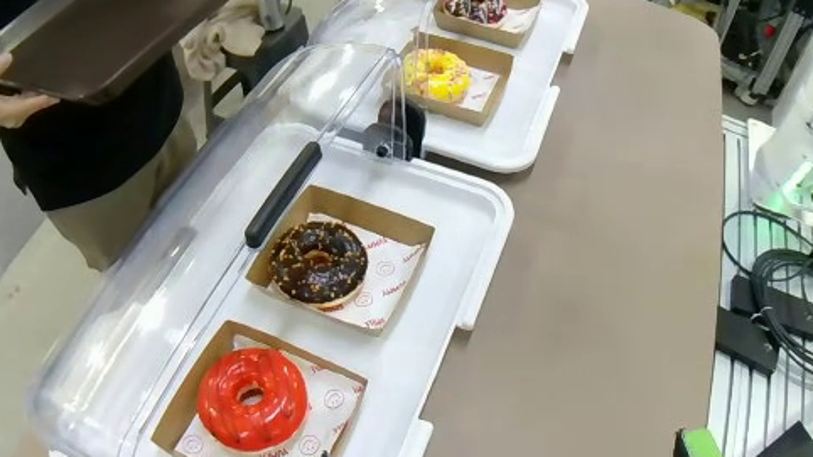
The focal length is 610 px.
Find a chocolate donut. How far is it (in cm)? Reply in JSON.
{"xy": [321, 260], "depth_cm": 57.1}
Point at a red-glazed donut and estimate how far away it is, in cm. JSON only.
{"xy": [248, 371], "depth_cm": 48.8}
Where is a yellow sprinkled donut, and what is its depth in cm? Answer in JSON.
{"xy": [437, 75], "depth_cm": 74.7}
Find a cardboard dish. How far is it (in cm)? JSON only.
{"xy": [398, 245], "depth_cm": 61.2}
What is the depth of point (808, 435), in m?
0.694
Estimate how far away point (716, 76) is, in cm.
88.4
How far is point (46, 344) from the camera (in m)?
1.435
